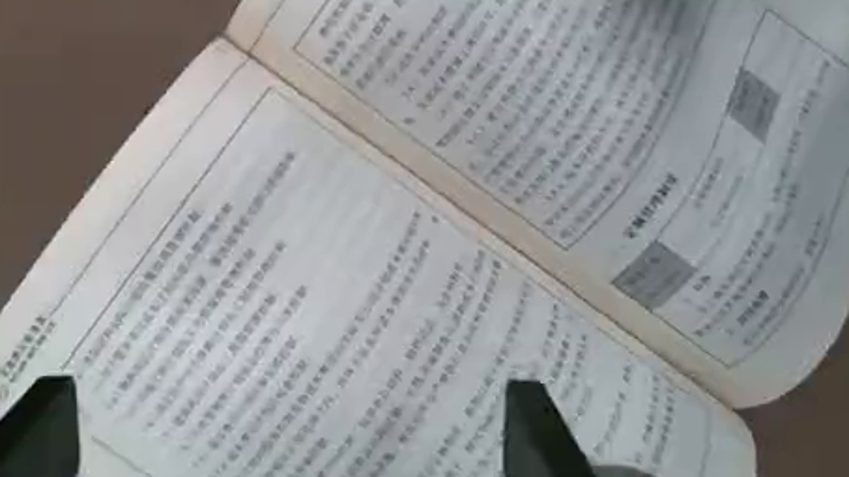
Query: Operator question: how far should I jog the arm left/right and up/down to center on the printed page at 677,111 in centimeters?
Result: Right by 12.6 cm, then up by 5.3 cm.
Query: Relative to the gripper, how far over to the left or right is the book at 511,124 in centimeters?
Result: Right by 6.6 cm.
Query: Say the depth of the printed page at 677,111. Answer in centimeters.
Result: 25.1 cm.
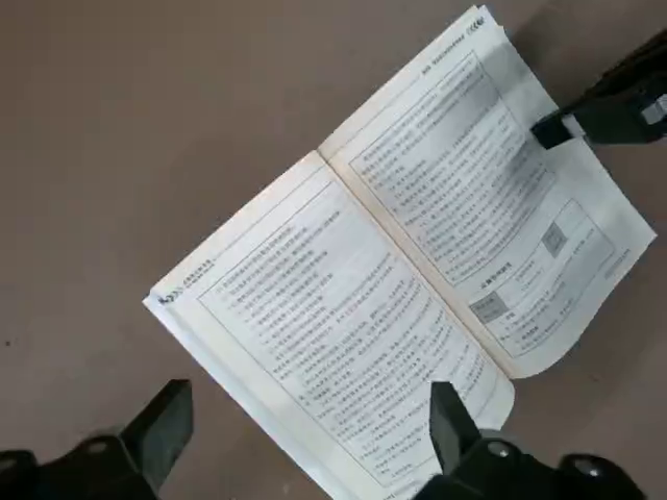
Query: Operator question: how far should I jog the arm left/right and up/down to center on the book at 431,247 in centimeters?
Result: Right by 7.5 cm, then up by 3.9 cm.
Query: Relative to the gripper, how far over to the left or right is the printed page at 299,306 in centimeters?
Result: Left by 1.6 cm.
Query: Say the depth of the printed page at 299,306. Answer in centimeters.
Result: 26.2 cm.
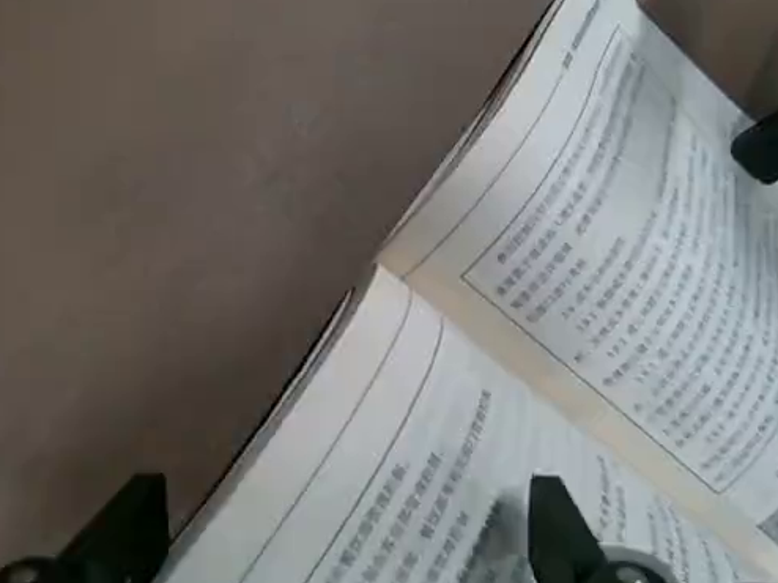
Query: Operator question: how far should I jog the arm left/right and up/down to center on the printed page at 692,304 in centimeters?
Result: Right by 10.8 cm, then up by 3.9 cm.
Query: Relative to the gripper, how far over to the left or right is the book in centimeters?
Result: Right by 8.7 cm.
Query: Say the depth of the printed page at 692,304. Answer in centimeters.
Result: 19.8 cm.
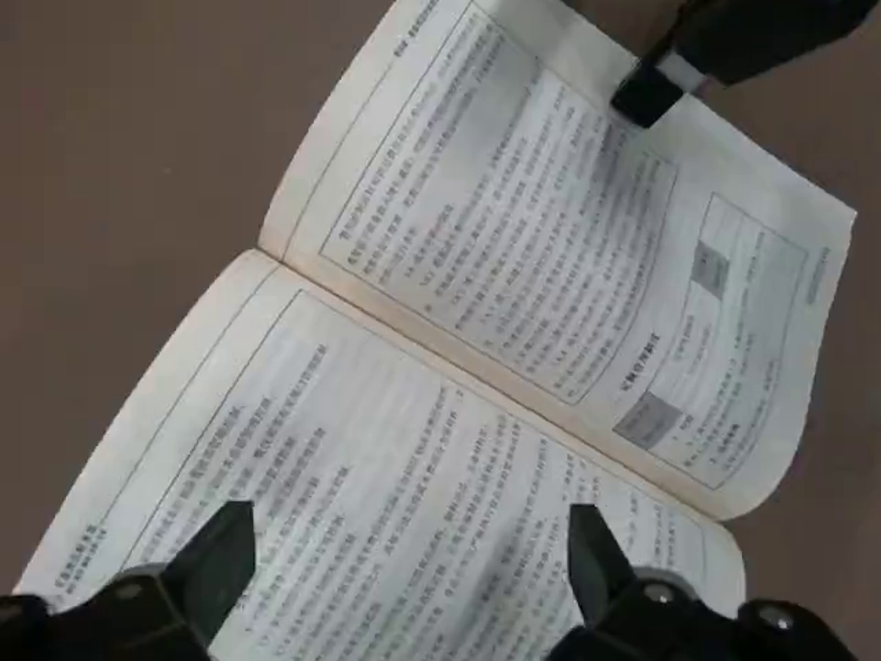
Query: Operator question: how far should I jog the arm left/right and up/down to center on the printed page at 635,281 in centimeters?
Result: Right by 8.5 cm, then up by 6.5 cm.
Query: Relative to the gripper, how far over to the left or right is the book in centimeters?
Result: Right by 3.3 cm.
Query: Say the depth of the printed page at 635,281. Answer in centimeters.
Result: 21.7 cm.
